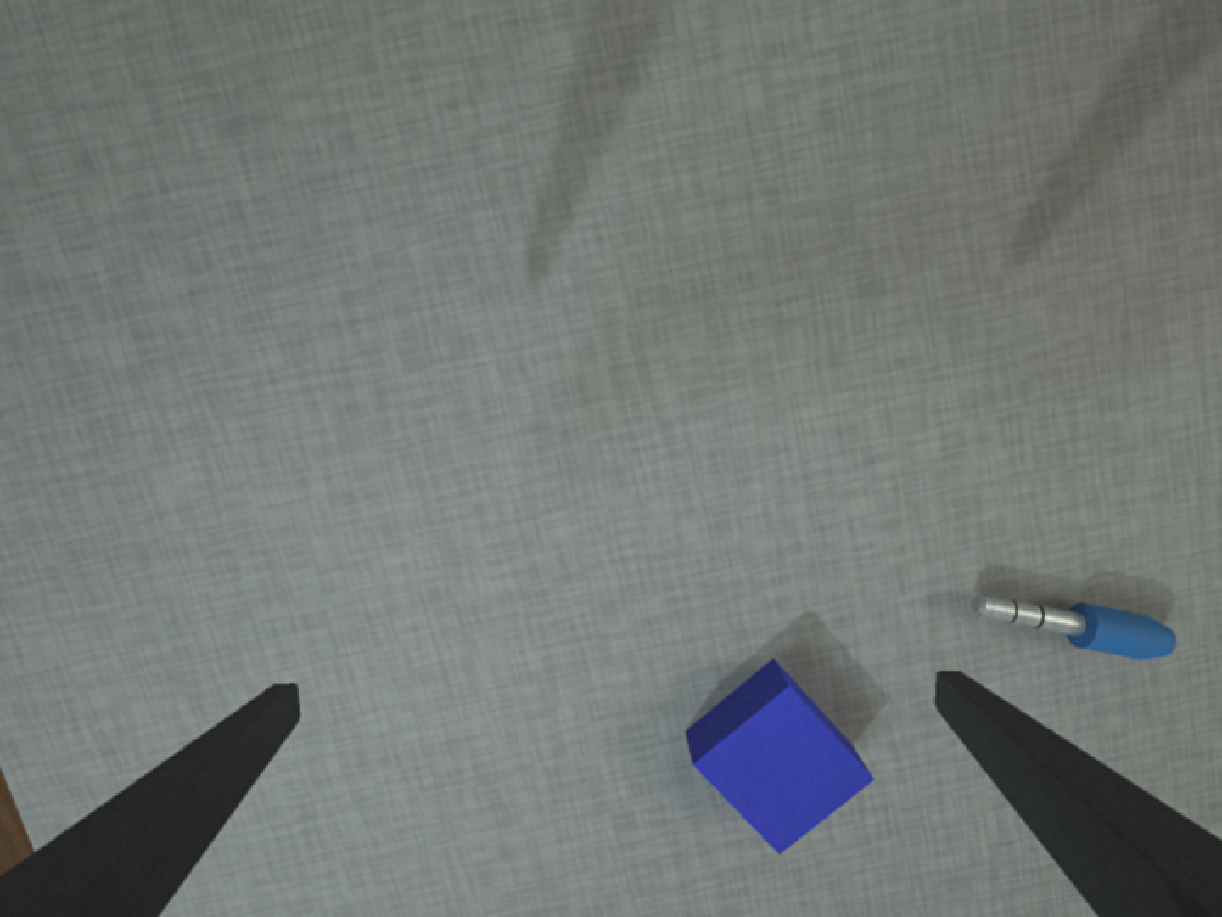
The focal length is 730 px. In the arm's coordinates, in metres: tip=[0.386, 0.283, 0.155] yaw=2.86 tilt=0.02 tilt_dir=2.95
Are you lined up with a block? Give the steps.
Block: at (776, 756)
Going straight down, the gripper lands at: (607, 556)
Offset right in the image ≈ 0.043 m
Offset up in the image ≈ -0.050 m
Image right, in the arm's axes = (cos(yaw), sin(yaw)) = (cos(2.86), sin(2.86)) = (-0.961, 0.278)
Image up, in the arm's axes = (-sin(yaw), cos(yaw)) = (-0.278, -0.961)
Move = offset right × image right + offset up × image up = 0.043 × (-0.961, 0.278) + (-0.050) × (-0.278, -0.961) = (-0.027, 0.060) m
Goal = tip + move = (0.386, 0.283) + (-0.027, 0.060) = (0.359, 0.343) m
Distance to move = √((-0.027)² + 0.060²) = 0.066 m
Lined up (within 0.02 m)? 0.066 ≥ 0.02, so no
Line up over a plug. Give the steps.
Plug: at (1085, 625)
Going straight down, the gripper lands at: (607, 556)
Offset right in the image ≈ 0.127 m
Offset up in the image ≈ -0.021 m
Image right, in the arm's axes = (cos(yaw), sin(yaw)) = (cos(2.86), sin(2.86)) = (-0.961, 0.278)
Image up, in the arm's axes = (-sin(yaw), cos(yaw)) = (-0.278, -0.961)
Move = offset right × image right + offset up × image up = 0.127 × (-0.961, 0.278) + (-0.021) × (-0.278, -0.961) = (-0.116, 0.055) m
Goal = tip + move = (0.386, 0.283) + (-0.116, 0.055) = (0.270, 0.338) m
Distance to move = √((-0.116)² + 0.055²) = 0.128 m
Lined up before moving (within 0.02 m)? 0.128 ≥ 0.02, so no
